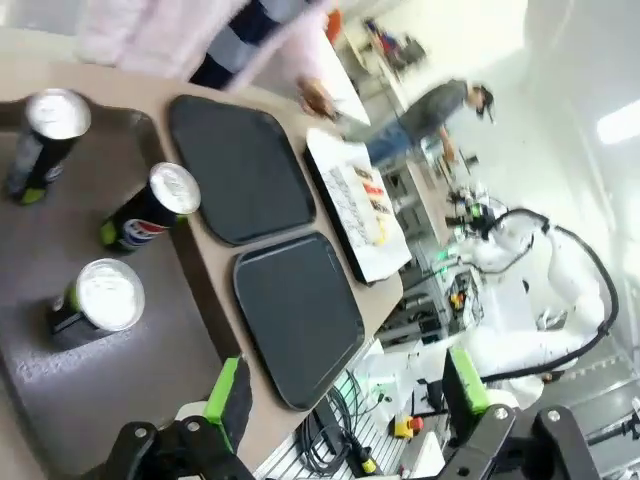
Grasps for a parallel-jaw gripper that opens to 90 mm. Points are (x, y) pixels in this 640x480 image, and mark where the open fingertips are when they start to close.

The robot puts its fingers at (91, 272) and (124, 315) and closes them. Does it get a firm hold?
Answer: No

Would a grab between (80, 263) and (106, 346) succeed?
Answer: Yes

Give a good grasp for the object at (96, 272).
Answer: [[73, 261], [122, 345]]

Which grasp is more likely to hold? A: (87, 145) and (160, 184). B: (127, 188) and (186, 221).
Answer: B

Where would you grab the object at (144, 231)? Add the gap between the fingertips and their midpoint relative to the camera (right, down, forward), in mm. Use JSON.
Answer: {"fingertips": [[136, 169], [182, 232]], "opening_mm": 77, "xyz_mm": [-154, -42, 323]}

